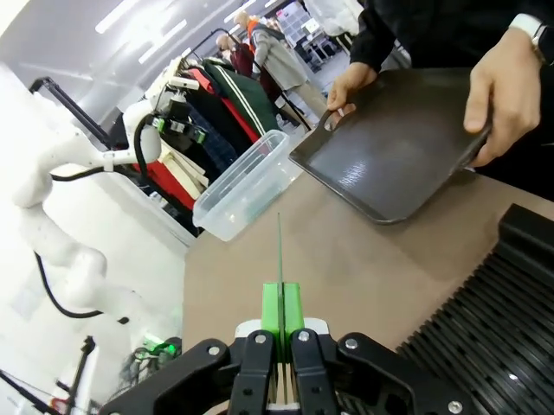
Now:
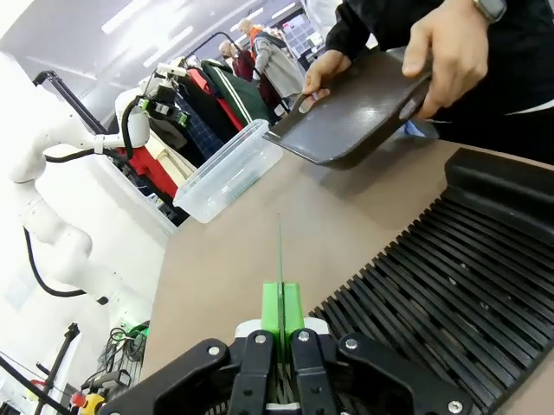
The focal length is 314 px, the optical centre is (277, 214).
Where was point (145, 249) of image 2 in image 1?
[155, 253]
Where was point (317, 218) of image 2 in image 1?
[357, 253]
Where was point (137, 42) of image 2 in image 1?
[131, 39]
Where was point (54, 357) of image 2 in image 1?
[73, 373]
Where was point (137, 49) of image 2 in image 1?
[131, 46]
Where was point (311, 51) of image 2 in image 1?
[306, 39]
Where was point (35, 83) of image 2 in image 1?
[32, 90]
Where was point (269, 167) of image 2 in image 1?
[291, 180]
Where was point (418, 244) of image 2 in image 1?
[471, 300]
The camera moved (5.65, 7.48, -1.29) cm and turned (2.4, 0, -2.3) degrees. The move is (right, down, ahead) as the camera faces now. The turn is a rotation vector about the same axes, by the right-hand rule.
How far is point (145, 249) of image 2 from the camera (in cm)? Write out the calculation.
Same point in image 1: (155, 253)
Lens distortion: too large to triangulate
Estimated depth ≈ 193.6 cm
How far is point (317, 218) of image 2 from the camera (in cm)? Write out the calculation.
Same point in image 1: (357, 253)
Lens distortion: small
With the camera's turn undone = (357, 253) rotated by (-2.4, 0, 2.3) degrees = (356, 270)
Shift in y = 270 − 218 = 52 px
Pixels from centre = 270 − 214 = 56 px
Depth = (focal length × move down − pixels from centre × move ahead) ÷ shift = (314 × 7.48 − 56 × (-1.29)) ÷ 52 = (2348.72 − (-72.24)) ÷ 52 = 2420.96 ÷ 52 = 46.6 cm
